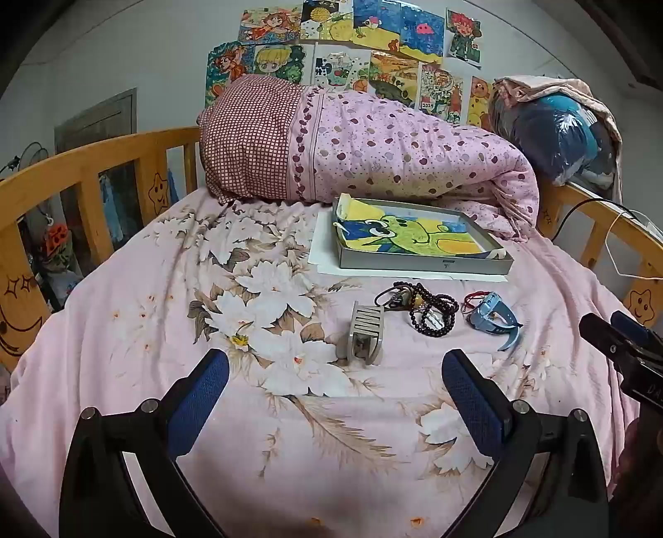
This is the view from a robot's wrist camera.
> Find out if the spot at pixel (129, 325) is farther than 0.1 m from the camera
yes
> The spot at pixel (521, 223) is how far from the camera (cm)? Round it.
approx. 53 cm
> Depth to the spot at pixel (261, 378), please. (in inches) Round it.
approx. 8 in
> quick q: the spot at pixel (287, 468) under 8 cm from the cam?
no
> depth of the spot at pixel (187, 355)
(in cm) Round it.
approx. 23 cm
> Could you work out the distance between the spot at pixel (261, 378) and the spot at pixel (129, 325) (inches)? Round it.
approx. 7 in
